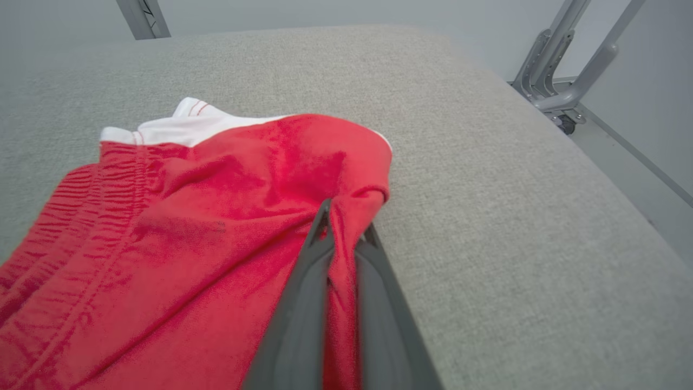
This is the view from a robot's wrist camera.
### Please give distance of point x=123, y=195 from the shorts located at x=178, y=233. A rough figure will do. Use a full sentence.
The 3D distance between point x=123, y=195 and the shorts located at x=178, y=233 comes to 0.04 m.

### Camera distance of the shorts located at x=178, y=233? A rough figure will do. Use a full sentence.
The shorts located at x=178, y=233 sit 0.12 m from the camera.

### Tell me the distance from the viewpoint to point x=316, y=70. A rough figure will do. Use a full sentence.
The camera depth at point x=316, y=70 is 0.24 m.

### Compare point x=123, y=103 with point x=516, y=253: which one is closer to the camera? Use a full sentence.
Between point x=123, y=103 and point x=516, y=253, the one more in the foreground is point x=516, y=253.

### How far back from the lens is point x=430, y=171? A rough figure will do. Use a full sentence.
Looking through the camera, point x=430, y=171 is about 0.17 m away.

